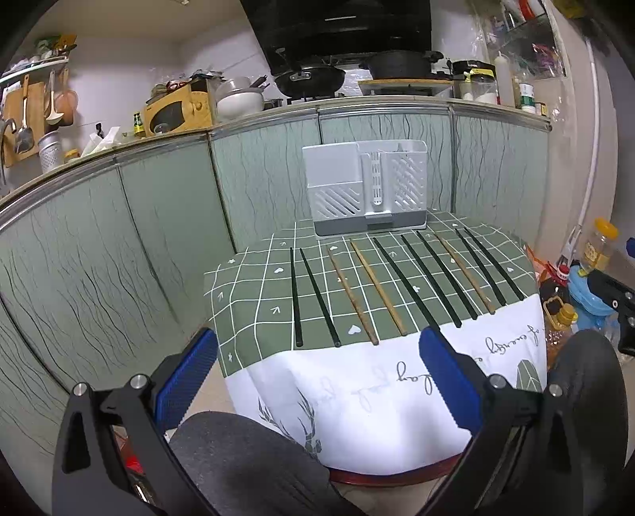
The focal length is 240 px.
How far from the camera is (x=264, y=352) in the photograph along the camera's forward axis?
0.880 ft

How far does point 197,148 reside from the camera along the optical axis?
2.554 ft

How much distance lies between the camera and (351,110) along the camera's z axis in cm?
68.1

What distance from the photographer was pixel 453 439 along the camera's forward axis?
0.470ft

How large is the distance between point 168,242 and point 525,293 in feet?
2.964

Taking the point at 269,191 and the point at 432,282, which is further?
the point at 269,191

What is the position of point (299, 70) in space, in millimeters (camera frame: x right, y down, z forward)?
(-70, -768, 749)

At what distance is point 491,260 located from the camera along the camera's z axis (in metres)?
0.352

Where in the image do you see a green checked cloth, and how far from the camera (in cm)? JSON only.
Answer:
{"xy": [254, 294], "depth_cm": 35.3}

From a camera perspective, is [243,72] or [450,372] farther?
[243,72]

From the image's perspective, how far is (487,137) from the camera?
1.933ft

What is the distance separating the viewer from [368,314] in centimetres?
29.4

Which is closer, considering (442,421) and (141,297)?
(442,421)

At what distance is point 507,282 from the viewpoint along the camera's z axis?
295mm

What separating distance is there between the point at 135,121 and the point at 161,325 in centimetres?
110.5

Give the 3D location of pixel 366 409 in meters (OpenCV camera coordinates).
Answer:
(0.044, 0.132, 0.188)

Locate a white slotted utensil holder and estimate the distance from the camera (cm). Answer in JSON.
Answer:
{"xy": [366, 187], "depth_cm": 44.5}

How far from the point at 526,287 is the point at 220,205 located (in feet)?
3.434

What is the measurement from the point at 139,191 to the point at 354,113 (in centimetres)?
70.9
